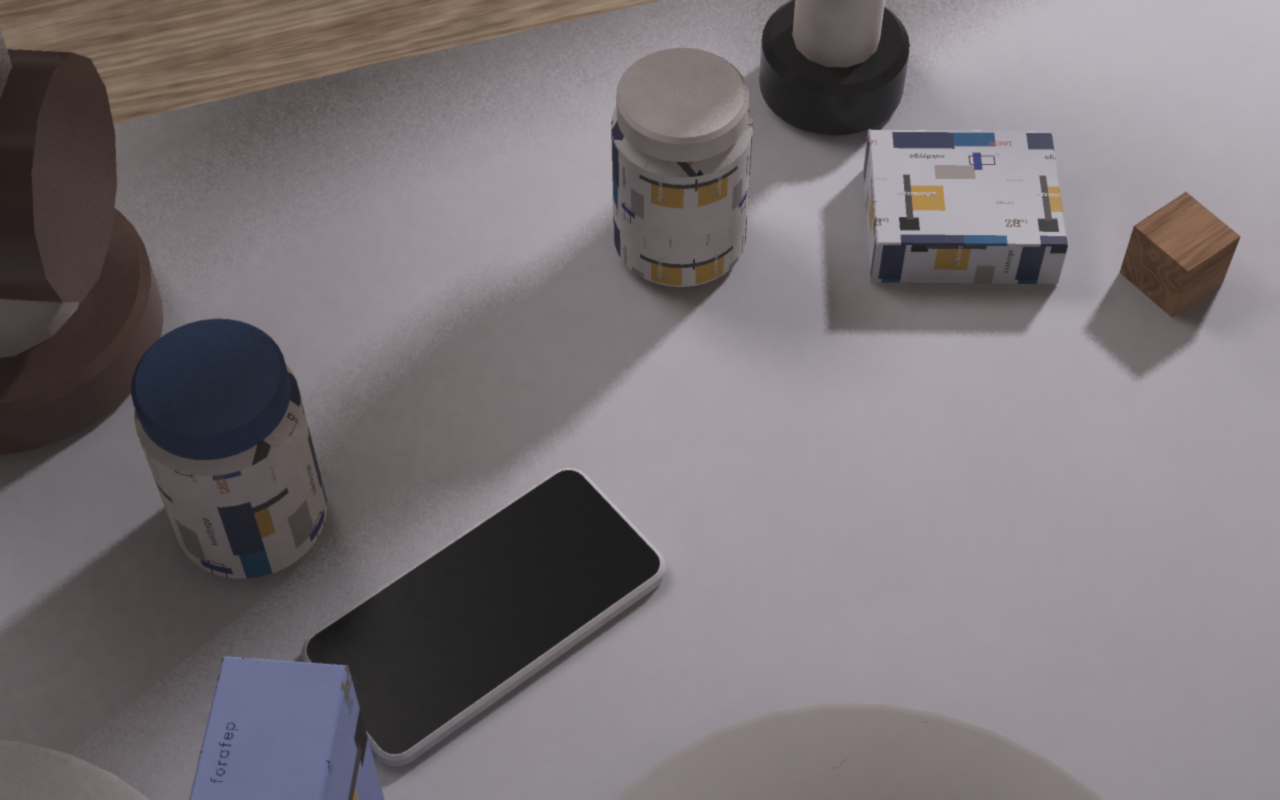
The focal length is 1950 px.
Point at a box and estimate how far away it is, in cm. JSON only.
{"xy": [963, 207], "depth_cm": 88.7}
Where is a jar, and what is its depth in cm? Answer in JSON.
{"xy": [681, 166], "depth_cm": 82.8}
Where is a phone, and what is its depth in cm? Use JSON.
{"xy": [487, 612], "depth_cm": 79.0}
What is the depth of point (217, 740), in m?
0.59
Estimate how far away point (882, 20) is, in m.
0.95
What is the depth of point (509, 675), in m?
0.77
